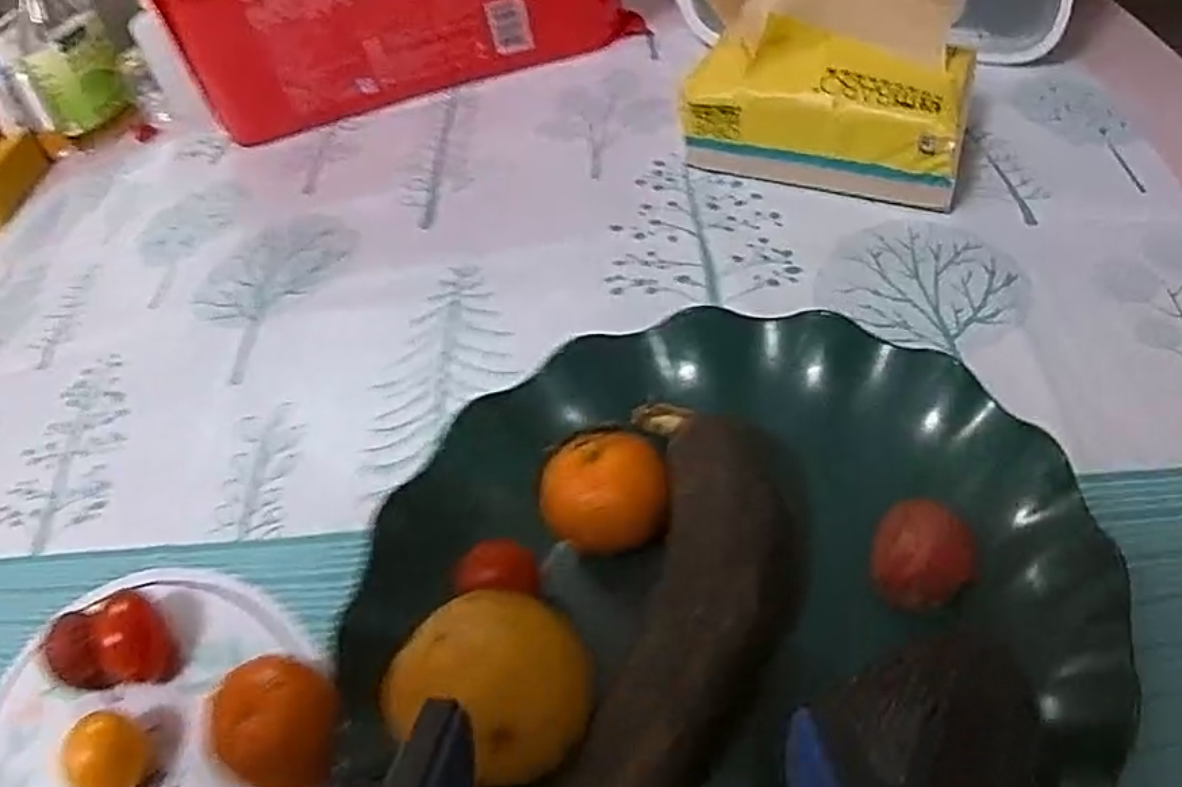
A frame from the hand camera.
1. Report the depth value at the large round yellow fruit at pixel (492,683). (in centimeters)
~20.0 cm
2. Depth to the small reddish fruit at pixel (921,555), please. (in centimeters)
~22.6 cm
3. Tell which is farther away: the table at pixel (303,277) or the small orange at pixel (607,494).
The table
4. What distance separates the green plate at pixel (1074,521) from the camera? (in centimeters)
~23.0 cm
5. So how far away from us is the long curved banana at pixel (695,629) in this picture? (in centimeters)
~21.3 cm
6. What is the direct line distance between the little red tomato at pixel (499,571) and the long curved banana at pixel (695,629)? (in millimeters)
~65 mm
